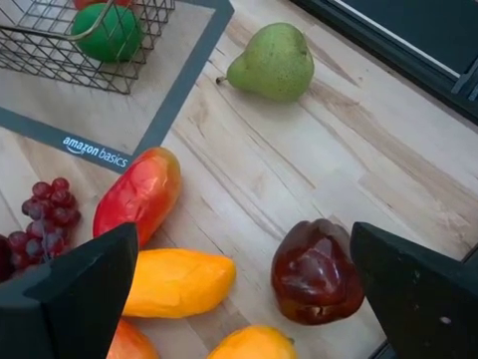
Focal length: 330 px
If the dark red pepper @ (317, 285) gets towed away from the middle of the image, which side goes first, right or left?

right

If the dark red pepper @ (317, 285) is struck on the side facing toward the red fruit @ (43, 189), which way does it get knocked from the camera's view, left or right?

right

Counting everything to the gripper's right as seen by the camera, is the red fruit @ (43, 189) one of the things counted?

no

